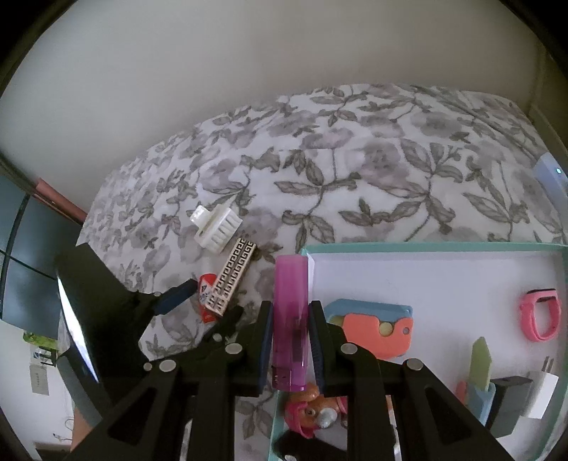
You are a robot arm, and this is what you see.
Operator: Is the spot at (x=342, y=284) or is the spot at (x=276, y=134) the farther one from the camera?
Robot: the spot at (x=276, y=134)
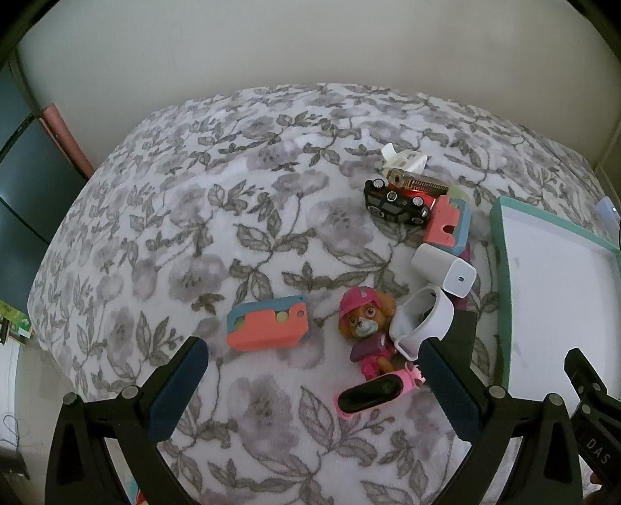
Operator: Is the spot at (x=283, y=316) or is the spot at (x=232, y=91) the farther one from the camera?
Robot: the spot at (x=232, y=91)
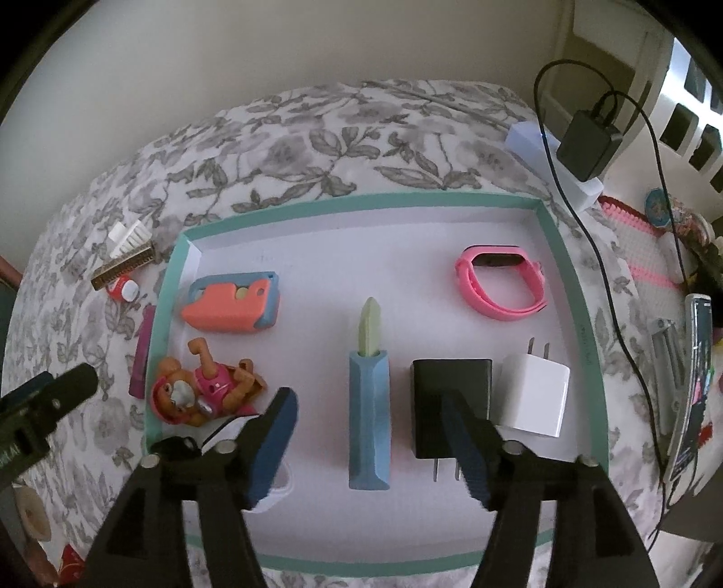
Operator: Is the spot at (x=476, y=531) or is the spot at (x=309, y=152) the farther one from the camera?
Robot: the spot at (x=309, y=152)
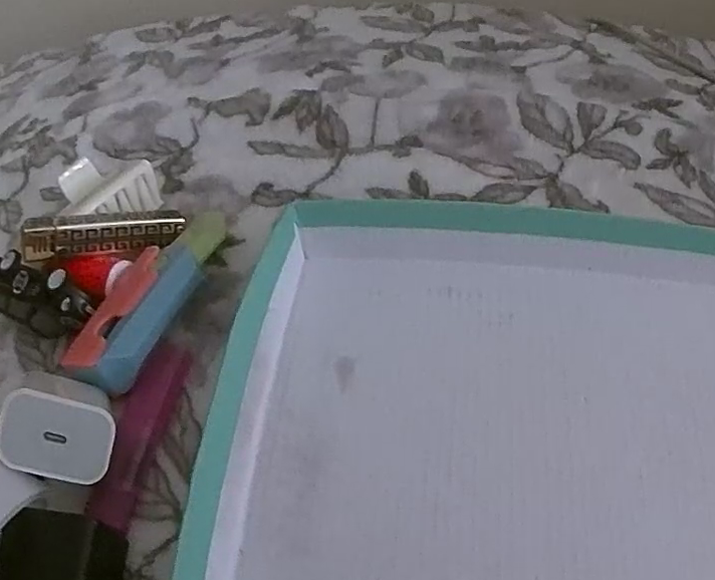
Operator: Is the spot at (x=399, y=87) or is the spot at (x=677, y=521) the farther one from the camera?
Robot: the spot at (x=399, y=87)
